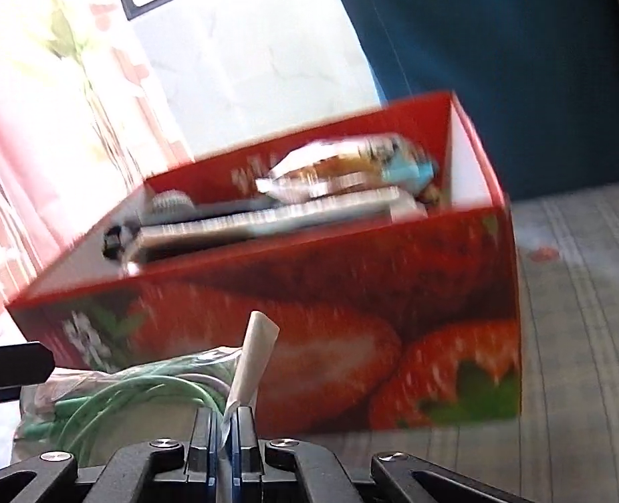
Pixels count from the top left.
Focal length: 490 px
The segment joining the red strawberry box at pixel x=313, y=317 and point x=49, y=56 has a length of 79 cm.
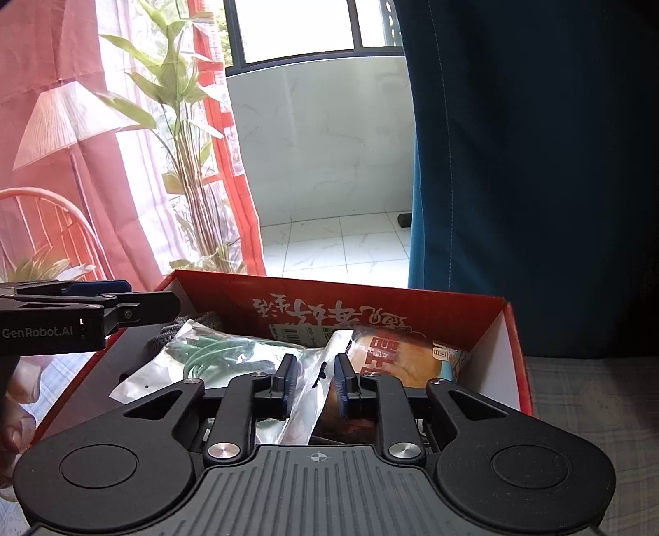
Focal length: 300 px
The segment joining point x=114, y=82 and the orange snack packet at pixel x=396, y=358 has a length of 66 cm.
